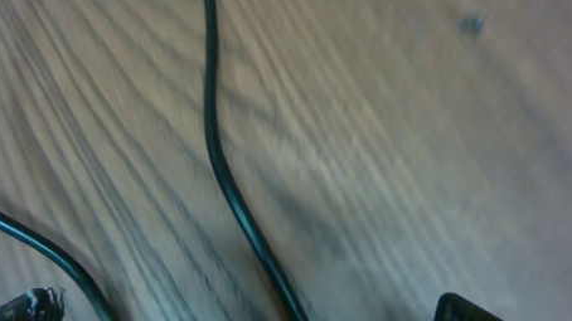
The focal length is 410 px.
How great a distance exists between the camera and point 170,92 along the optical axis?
15.5 cm

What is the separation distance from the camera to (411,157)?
0.497 ft

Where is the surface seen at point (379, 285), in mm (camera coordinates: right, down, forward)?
(30, 41, 136)

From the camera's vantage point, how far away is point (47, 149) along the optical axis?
0.477 ft

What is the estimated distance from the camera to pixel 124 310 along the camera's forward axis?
0.422ft

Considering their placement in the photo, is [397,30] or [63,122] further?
[397,30]

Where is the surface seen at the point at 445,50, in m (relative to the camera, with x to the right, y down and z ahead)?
(0.062, -0.043, 0.167)

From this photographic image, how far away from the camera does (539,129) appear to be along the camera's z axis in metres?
0.158

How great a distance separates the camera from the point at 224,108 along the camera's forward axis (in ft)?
0.506

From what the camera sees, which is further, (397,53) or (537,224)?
(397,53)

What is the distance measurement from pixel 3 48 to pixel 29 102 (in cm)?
3.0

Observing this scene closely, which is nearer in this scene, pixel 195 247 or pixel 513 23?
pixel 195 247

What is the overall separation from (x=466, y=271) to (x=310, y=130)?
0.071 meters

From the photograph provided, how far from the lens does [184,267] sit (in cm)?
13.4

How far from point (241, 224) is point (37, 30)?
4.68 inches

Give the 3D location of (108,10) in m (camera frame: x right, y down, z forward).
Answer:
(-0.075, -0.063, 0.167)

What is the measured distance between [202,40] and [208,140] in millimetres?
44

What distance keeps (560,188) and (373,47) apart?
0.083m

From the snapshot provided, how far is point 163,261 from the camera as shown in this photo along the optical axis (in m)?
0.135

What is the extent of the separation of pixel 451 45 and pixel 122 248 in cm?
14.7

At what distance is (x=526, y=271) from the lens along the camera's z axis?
0.140m
